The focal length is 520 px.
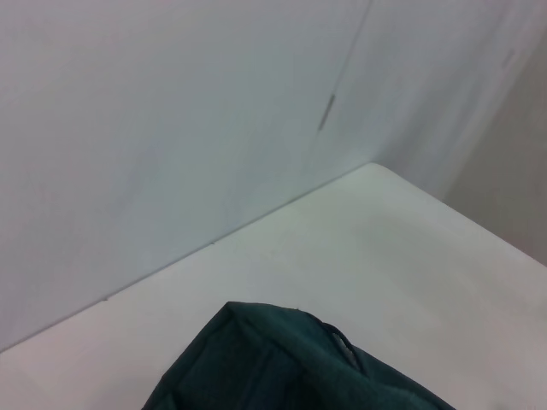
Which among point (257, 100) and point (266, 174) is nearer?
point (257, 100)

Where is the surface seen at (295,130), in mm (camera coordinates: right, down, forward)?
(28, -80, 538)

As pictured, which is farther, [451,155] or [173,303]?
[451,155]

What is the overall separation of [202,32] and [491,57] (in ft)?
2.834

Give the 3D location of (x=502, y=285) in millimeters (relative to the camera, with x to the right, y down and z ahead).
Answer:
(294, 99, 659)

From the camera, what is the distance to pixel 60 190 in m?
0.327

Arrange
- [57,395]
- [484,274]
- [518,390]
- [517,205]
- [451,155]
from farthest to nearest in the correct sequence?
1. [517,205]
2. [451,155]
3. [484,274]
4. [518,390]
5. [57,395]

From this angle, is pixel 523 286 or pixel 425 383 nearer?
pixel 425 383

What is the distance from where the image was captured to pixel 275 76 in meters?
0.444

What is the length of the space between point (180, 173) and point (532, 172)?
4.688 ft

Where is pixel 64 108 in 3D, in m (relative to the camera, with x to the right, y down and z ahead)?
(-0.113, -0.055, 0.291)

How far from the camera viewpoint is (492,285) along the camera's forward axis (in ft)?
2.139

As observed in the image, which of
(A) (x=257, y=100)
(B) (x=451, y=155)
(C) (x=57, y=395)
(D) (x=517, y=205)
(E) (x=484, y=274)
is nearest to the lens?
(C) (x=57, y=395)

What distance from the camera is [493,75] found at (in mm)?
1168

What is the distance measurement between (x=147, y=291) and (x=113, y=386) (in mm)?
99

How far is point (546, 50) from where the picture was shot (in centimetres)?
143.2

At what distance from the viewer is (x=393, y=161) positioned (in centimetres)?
92.8

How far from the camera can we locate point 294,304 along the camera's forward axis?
1.684ft

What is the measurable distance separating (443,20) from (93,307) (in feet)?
1.815

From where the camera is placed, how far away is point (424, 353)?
0.517 metres

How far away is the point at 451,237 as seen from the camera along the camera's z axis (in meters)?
0.716

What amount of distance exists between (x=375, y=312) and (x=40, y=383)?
0.323 meters

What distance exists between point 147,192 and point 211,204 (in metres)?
0.101
